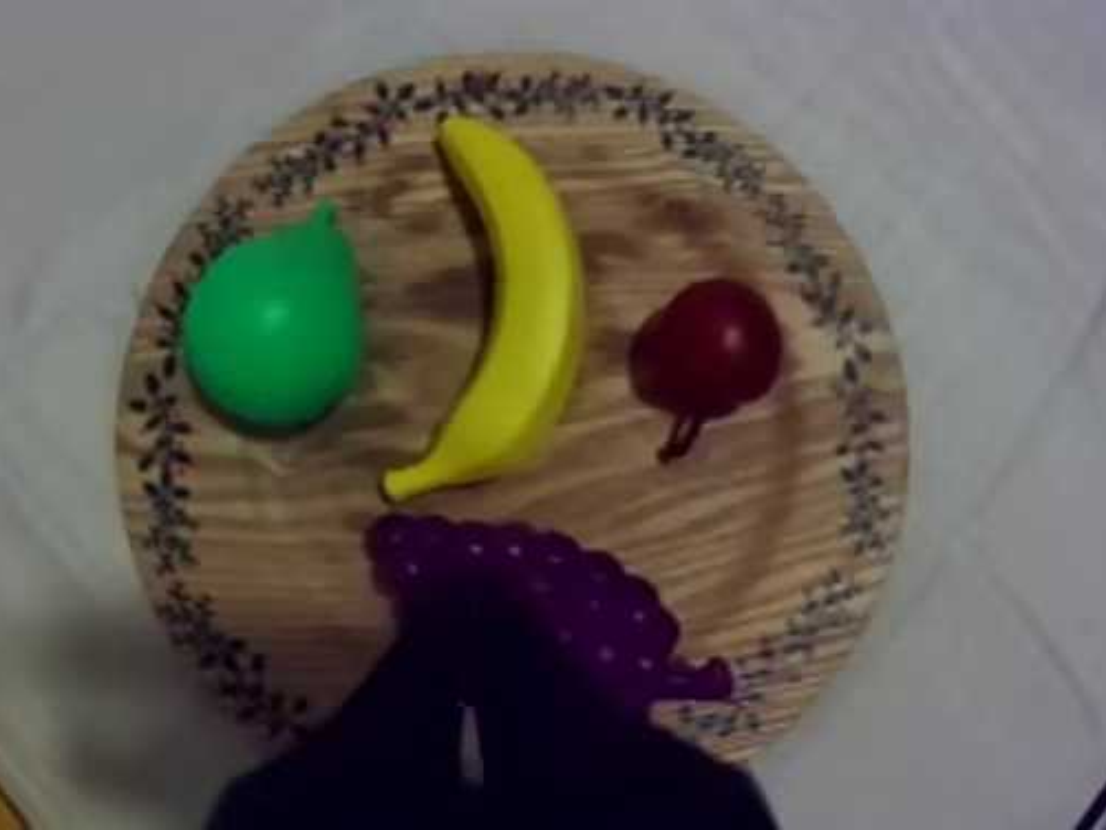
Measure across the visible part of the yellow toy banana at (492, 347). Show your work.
Actual size: about 12.8 cm
Edges: (471, 479), (525, 152)
Apparent size = sqrt((525 - 471)^2 + (479 - 152)^2) = 331 px
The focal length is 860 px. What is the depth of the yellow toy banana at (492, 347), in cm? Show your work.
Depth = focal length * actual size / apparent size = 860 * 12.8 / 331 = 33.3 cm
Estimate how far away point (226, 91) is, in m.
0.373
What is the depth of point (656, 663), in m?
0.279
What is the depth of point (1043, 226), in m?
0.353
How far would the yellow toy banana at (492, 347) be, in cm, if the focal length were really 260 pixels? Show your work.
Depth = focal length * actual size / apparent size = 260 * 12.8 / 331 = 10.1 cm
